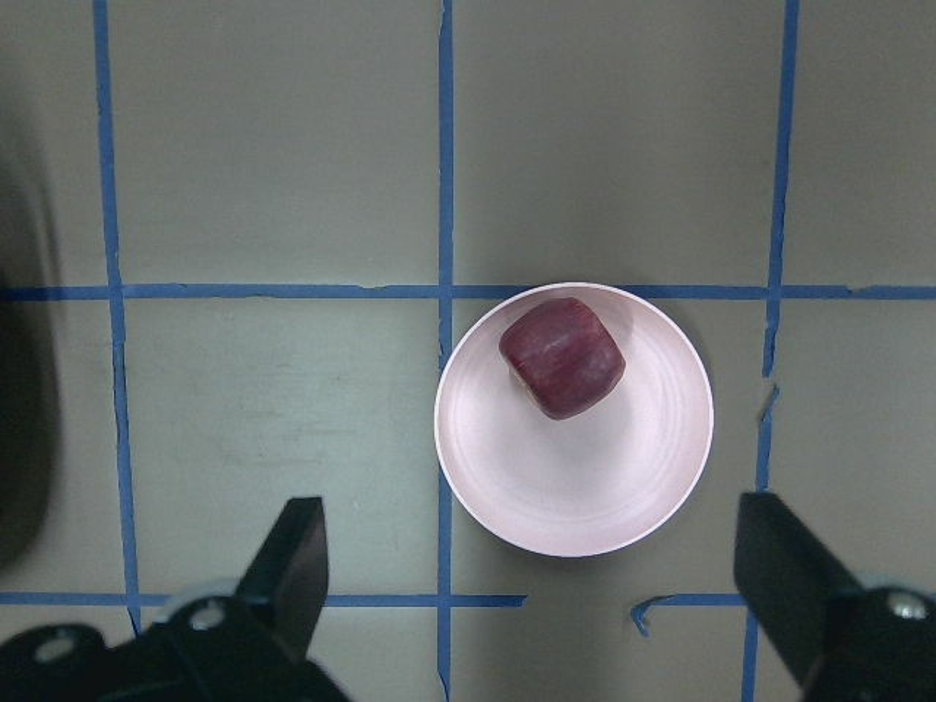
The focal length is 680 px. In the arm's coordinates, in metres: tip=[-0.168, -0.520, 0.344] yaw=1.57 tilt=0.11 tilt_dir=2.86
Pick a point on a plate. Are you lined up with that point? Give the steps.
Plate: at (576, 486)
Where the gripper would land: (492, 357)
Offset right in the image ≈ 0.062 m
Offset up in the image ≈ -0.099 m
Image right, in the arm's axes = (cos(yaw), sin(yaw)) = (cos(1.57), sin(1.57)) = (0.001, 1.000)
Image up, in the arm's axes = (-sin(yaw), cos(yaw)) = (-1.000, 0.001)
Move = offset right × image right + offset up × image up = 0.062 × (0.001, 1.000) + (-0.099) × (-1.000, 0.001) = (0.099, 0.062) m
Goal = tip + move = (-0.168, -0.520) + (0.099, 0.062) = (-0.069, -0.458) m
Length of the move = √(0.099² + 0.062²) = 0.117 m
Lined up (within 0.02 m)? 0.117 ≥ 0.02, so no
